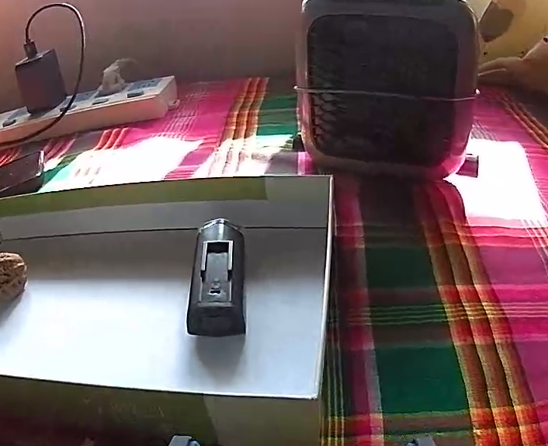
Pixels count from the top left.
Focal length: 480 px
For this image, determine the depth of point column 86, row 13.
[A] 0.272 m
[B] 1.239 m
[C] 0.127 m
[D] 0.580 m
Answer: D
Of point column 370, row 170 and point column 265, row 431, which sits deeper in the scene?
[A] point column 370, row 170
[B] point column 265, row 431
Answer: A
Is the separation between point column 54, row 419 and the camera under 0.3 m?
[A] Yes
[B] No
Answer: A
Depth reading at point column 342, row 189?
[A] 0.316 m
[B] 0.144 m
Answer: A
